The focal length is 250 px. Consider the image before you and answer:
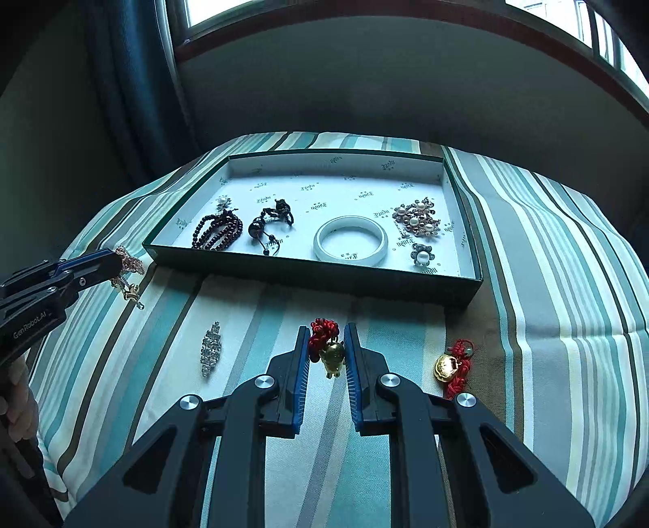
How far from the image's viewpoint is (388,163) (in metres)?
0.31

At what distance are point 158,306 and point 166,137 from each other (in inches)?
31.39

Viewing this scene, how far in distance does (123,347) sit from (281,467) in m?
0.19

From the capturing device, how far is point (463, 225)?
209 mm

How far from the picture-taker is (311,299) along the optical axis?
0.664ft

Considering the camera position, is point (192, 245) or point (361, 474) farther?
point (192, 245)

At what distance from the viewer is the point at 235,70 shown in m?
0.59

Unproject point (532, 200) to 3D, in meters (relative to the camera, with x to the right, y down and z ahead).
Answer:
(0.350, -0.123, 0.302)

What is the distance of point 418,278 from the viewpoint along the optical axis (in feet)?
0.55

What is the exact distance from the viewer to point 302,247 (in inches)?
9.50

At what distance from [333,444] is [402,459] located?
0.10 m

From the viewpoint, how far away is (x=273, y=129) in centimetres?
75.7

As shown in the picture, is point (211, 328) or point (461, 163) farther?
point (461, 163)

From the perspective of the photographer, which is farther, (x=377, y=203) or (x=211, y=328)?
(x=377, y=203)

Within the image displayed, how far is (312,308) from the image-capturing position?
197 millimetres

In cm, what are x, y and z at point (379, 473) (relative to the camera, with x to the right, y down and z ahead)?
(3.1, 12.1, 11.2)

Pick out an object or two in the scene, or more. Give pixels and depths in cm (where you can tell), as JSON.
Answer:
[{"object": "small pearl flower", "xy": [423, 256], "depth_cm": 20.3}, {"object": "black corded pendant", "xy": [255, 229], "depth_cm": 24.6}, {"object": "pearl cluster brooch", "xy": [417, 217], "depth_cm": 24.1}, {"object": "dark bead strand", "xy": [219, 232]}, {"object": "red-corded gold charm", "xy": [331, 353], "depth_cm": 11.3}, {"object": "shallow green tray", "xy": [316, 276], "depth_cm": 19.2}]
